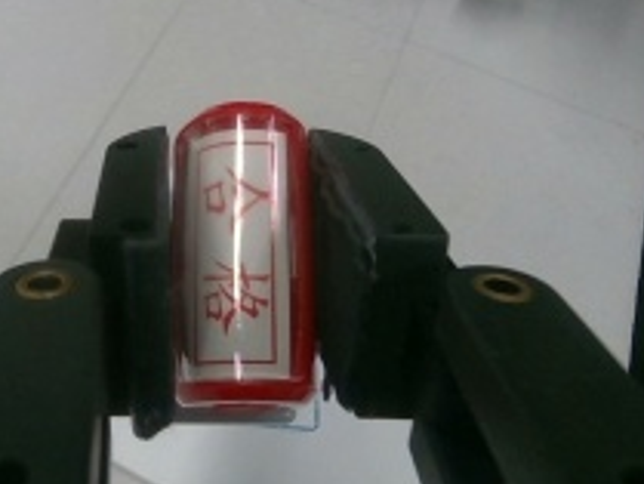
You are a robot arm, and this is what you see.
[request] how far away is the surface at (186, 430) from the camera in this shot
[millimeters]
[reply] Roughly 193 mm from the viewpoint.
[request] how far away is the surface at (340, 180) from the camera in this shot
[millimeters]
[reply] It's about 100 mm away.
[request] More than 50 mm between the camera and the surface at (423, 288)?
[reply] yes
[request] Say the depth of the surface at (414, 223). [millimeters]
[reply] About 89 mm from the camera.
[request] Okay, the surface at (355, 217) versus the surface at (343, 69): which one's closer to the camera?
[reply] The surface at (355, 217) is nearer the lens.
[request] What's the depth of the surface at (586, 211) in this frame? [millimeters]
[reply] The surface at (586, 211) sits about 271 mm away.
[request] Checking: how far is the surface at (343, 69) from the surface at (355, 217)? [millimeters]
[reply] Straight line: 197 mm.
